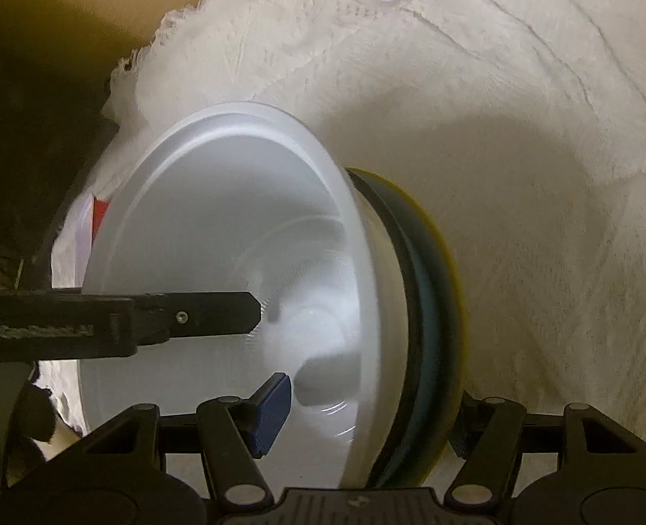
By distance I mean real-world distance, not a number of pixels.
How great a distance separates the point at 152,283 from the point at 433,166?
162 mm

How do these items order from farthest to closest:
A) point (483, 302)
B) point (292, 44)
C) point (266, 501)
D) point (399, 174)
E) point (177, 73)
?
point (177, 73) > point (292, 44) > point (399, 174) > point (483, 302) > point (266, 501)

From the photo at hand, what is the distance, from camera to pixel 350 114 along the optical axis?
10.56 inches

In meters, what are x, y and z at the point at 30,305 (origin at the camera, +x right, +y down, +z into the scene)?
(-0.094, 0.012, 0.097)

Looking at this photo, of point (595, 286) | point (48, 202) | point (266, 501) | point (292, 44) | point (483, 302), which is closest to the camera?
point (266, 501)

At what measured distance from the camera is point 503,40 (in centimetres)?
19.6

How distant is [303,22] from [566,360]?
0.375 meters

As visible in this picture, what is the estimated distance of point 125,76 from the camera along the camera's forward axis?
468 mm

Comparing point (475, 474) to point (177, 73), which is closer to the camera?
point (475, 474)

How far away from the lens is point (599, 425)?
64 mm

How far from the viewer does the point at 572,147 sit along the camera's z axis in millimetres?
155

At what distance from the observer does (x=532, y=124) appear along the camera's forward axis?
17.3 cm

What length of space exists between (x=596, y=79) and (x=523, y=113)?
0.049 m

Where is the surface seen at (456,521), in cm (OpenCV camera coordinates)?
(1.9, 3.9, 4.6)

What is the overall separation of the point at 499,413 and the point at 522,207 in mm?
122

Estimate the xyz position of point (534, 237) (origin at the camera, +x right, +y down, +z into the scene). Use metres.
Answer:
(0.098, -0.013, 0.160)

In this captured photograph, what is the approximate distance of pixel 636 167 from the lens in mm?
128

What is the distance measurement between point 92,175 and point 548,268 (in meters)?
0.658

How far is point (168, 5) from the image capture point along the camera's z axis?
39.9cm

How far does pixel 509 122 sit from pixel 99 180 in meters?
0.597

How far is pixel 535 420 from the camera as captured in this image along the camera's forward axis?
0.256 feet

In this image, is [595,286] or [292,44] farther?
[292,44]
